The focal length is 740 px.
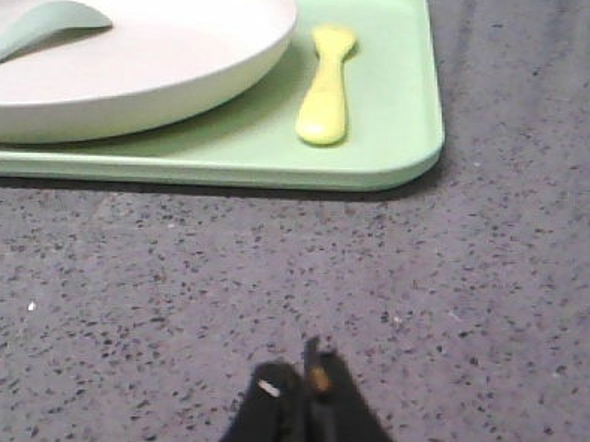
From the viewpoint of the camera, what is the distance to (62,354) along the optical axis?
0.215 metres

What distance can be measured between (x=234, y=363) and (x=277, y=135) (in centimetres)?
14.4

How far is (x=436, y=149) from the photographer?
292 mm

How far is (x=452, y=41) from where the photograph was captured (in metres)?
0.440

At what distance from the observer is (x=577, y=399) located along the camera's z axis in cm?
19.8

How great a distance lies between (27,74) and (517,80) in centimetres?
25.5

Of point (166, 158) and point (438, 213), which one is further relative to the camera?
point (166, 158)

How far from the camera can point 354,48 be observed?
42.5 cm

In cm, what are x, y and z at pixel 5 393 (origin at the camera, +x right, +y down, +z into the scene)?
(-7.9, 4.7, 20.3)

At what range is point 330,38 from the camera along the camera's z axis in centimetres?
42.1

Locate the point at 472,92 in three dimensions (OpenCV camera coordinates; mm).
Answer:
(90, -65, 373)

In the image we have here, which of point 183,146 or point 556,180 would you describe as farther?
point 183,146

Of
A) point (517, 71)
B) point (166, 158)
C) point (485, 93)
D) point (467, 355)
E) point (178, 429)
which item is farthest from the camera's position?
point (517, 71)

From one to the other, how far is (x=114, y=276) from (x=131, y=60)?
0.193 m

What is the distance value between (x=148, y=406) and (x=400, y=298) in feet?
0.278

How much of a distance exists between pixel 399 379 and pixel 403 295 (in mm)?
37

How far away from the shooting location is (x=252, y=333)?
0.727 ft

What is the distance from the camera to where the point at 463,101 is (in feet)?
1.196

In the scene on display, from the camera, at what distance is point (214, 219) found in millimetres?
276

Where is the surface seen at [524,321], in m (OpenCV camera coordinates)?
(0.070, 0.030, 0.225)

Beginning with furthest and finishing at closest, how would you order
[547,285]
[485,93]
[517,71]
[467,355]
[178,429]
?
[517,71] > [485,93] > [547,285] > [467,355] > [178,429]

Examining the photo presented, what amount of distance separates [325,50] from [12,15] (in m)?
0.194

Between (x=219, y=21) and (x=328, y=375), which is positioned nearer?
(x=328, y=375)
